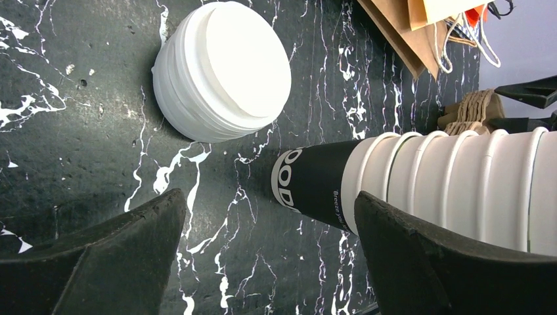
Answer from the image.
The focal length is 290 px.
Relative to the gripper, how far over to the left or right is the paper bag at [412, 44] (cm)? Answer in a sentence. The lateral offset of the paper bag at [412, 44] from the gripper fingertips is 18.6cm to the right.
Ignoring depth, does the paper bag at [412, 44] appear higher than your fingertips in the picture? Yes.
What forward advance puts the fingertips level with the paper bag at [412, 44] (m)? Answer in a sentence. The gripper's remaining advance to be level with the paper bag at [412, 44] is 0.272m.
